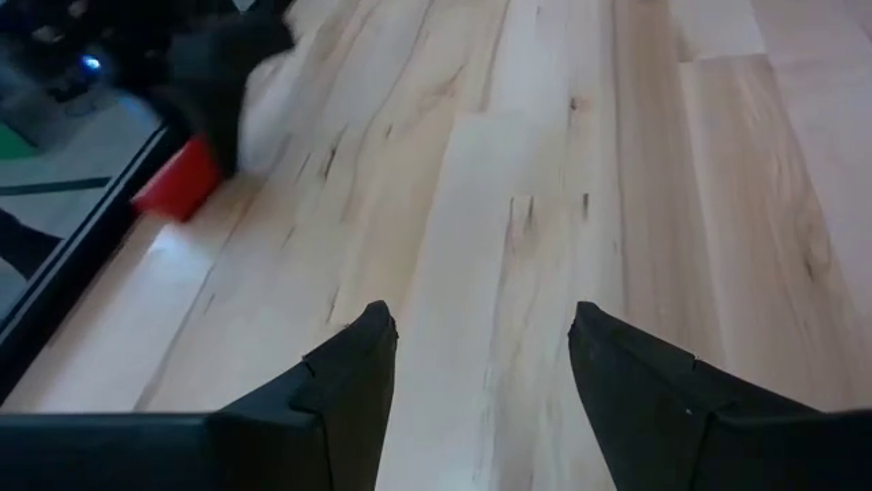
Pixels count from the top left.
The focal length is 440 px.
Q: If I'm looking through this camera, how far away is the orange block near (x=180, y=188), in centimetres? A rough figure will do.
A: Looks like 29 centimetres.
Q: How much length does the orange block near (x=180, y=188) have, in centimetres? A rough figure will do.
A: around 5 centimetres
